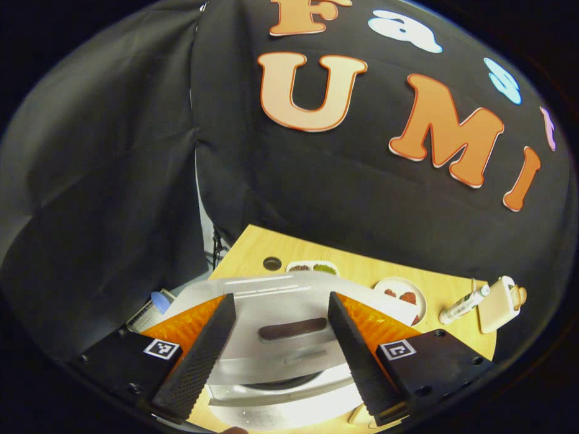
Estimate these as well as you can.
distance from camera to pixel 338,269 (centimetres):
58.2
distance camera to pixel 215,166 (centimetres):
71.7
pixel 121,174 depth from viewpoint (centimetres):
40.6
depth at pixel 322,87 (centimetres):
44.6
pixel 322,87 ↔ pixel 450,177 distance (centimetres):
48.4
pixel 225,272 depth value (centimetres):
52.0
